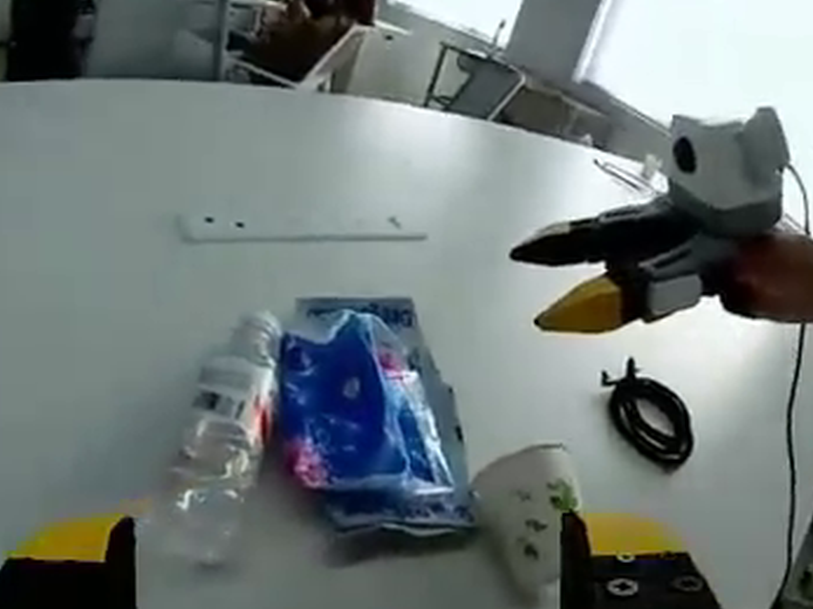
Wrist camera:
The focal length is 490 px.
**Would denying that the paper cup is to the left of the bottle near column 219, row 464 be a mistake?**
No

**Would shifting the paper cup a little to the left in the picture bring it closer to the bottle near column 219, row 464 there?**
Yes

